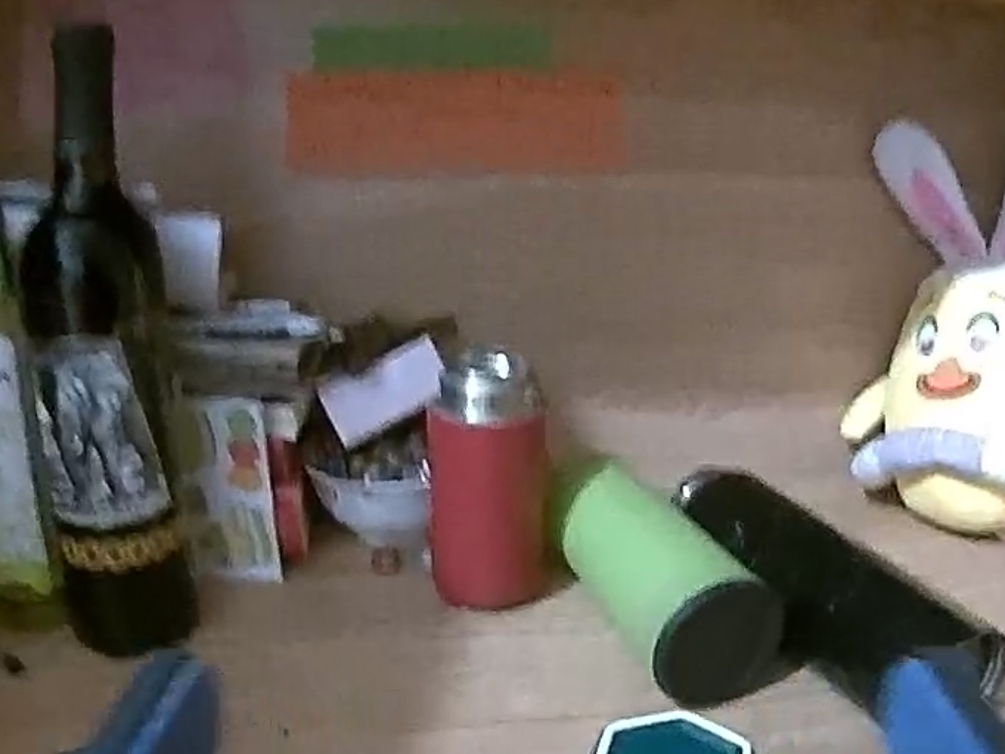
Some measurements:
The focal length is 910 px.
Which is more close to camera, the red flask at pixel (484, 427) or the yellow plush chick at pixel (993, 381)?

the red flask

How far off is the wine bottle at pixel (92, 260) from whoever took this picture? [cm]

Close to 35 cm.

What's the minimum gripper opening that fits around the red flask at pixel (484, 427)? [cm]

Looks like 6 cm.

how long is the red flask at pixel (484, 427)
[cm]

Best guess, 13 cm.

